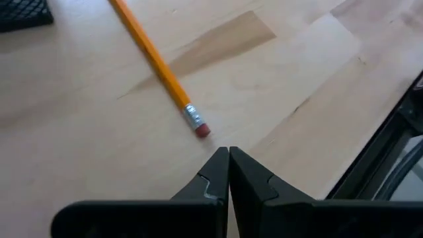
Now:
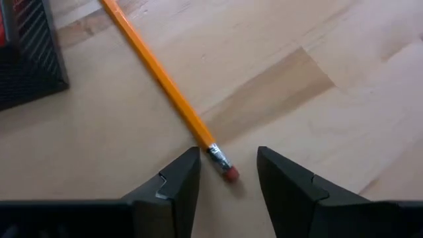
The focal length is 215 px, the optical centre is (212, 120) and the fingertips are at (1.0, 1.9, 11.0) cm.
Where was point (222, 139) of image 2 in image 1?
[184, 71]
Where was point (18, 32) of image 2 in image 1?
out of view
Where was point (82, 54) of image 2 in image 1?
out of view
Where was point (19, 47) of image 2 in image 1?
out of view
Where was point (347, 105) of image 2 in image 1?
[286, 50]
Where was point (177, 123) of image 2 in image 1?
[144, 62]
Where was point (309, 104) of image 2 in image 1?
[258, 48]
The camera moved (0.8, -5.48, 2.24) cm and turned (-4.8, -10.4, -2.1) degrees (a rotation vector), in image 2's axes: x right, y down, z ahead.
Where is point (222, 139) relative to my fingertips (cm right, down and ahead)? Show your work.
Match in image 1: (184, 71)
Lens distortion: small
Corrected for the turn = (184, 71) rotated by (4.8, 10.4, 2.1) degrees = (225, 52)
Shift in y = 52 - 139 = -87 px
Pixels from centre = 52 - 120 = -68 px
Depth = (focal length * move down - pixels from centre * move ahead) / shift = (215 * (-5.48) - (-68) * 2.24) / (-87) = (-1178.2 - (-152.32)) / (-87) = -1025.88 / (-87) = 11.8 cm
Right of the camera = (x - centre x) * depth / focal length = (222 - 212) * 11.8 / 215 = 0.5 cm
Down from the camera = (y - centre y) * depth / focal length = (139 - 120) * 11.8 / 215 = 1.0 cm
From the fingertips = (right, down, depth) - fingertips = (0.5, 1.0, 11.8) - (1.0, 1.9, 11.0) = (-0.5, -0.9, 0.8) cm
If I closed now, would that point be between the fingertips? maybe
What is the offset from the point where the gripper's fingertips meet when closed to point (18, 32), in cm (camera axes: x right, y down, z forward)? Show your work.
Match in image 1: out of view, so can't triangulate
Depth ≈ 9.4 cm
Right of the camera = (x - centre x) * depth / focal length = (18 - 212) * 9.4 / 215 = -8.5 cm
Down from the camera = (y - centre y) * depth / focal length = (32 - 120) * 9.4 / 215 = -3.8 cm
From the fingertips = (right, down, depth) - fingertips = (-8.5, -3.8, 9.4) - (1.0, 1.9, 11.0) = (-9.5, -5.7, -1.6) cm
If I closed now, would that point be between the fingertips? no
